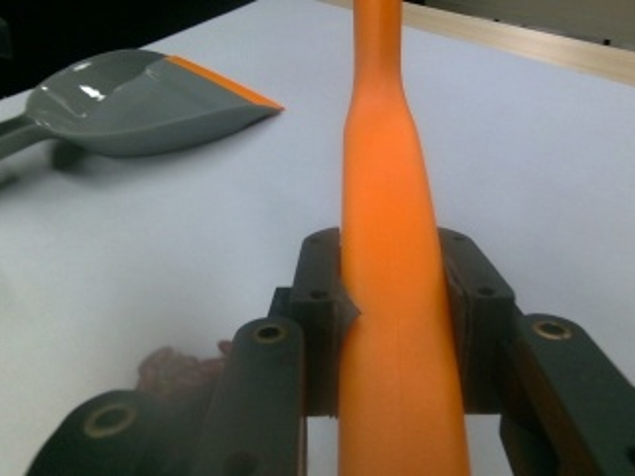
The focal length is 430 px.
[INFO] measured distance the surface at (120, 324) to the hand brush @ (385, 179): 17.6 cm
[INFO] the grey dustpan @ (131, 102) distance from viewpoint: 38.5 cm
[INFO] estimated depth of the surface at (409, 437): 6.6 cm
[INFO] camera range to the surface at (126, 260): 24.7 cm
